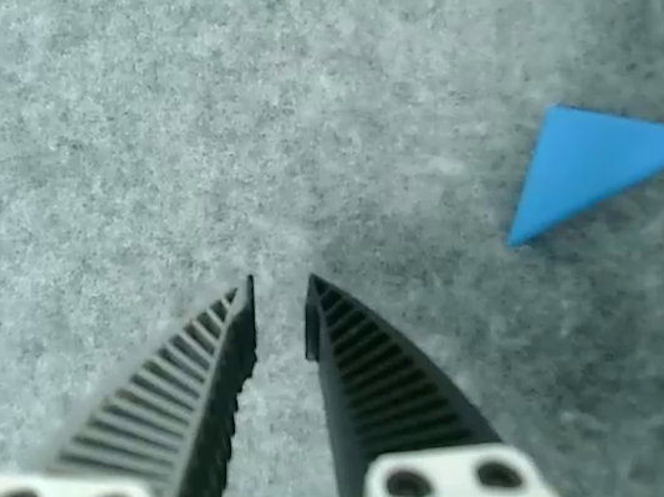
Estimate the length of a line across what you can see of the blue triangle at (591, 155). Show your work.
Actual size ≈ 2.1 cm
Endpoints: (566, 107), (611, 194)
Size in the image = √((611 - 566)² + (194 - 107)²) = 98 px
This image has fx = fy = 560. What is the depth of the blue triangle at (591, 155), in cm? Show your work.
Distance from the camera = focal length · actual size / size in the image = 560 · 2.1 / 98 = 12.0 cm
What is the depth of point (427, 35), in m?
0.136
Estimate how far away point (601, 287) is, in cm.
12.2
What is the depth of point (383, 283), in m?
0.133
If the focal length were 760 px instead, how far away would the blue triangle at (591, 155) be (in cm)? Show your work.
Distance from the camera = focal length · actual size / size in the image = 760 · 2.1 / 98 = 16.3 cm
